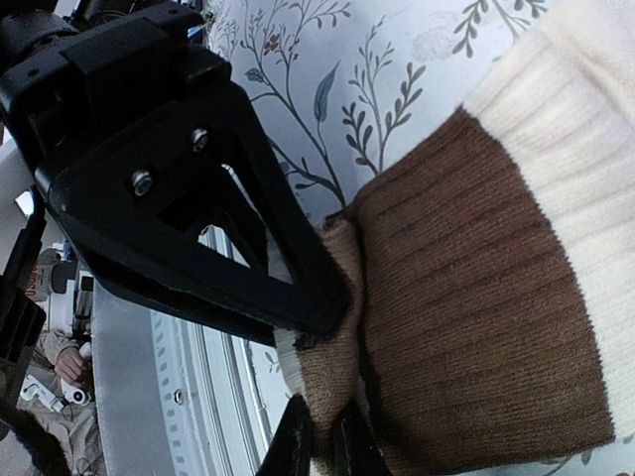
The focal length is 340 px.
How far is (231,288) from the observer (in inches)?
3.13

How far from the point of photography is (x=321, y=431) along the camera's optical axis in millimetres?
76

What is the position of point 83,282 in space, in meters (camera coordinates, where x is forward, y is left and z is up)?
(0.543, 0.457, -0.090)

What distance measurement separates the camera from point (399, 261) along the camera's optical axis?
0.089 meters

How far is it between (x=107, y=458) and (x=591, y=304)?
2.086 ft

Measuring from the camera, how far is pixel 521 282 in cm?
6.4

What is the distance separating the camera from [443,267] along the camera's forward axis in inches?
3.11

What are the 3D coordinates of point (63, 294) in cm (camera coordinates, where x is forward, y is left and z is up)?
(71.4, 68.3, -15.6)

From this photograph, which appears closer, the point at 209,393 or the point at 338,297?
the point at 338,297

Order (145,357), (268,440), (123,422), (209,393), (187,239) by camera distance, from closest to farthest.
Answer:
(187,239)
(268,440)
(209,393)
(145,357)
(123,422)

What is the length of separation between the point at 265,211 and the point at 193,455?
169 mm

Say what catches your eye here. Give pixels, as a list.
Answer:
- wide brown band [466,327]

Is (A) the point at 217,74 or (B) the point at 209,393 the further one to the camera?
(B) the point at 209,393

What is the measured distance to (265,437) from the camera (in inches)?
4.92

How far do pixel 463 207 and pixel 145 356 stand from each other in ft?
0.883

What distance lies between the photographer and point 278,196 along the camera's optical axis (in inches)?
3.60

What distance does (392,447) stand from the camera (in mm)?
81

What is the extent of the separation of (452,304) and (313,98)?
0.105 m
